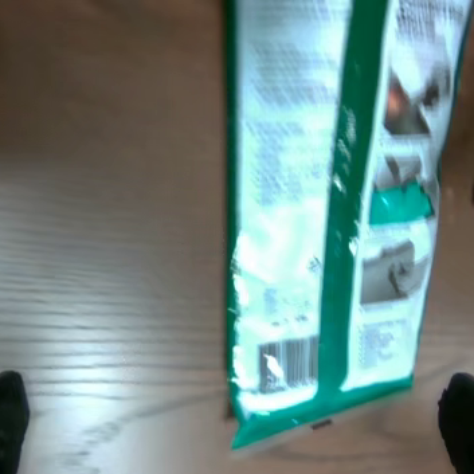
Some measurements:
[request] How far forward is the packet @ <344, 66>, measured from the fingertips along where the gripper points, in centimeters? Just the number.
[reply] 14.8
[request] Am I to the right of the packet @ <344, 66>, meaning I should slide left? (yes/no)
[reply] no
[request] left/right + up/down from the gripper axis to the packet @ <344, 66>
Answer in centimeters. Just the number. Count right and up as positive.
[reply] [5.4, 5.7]
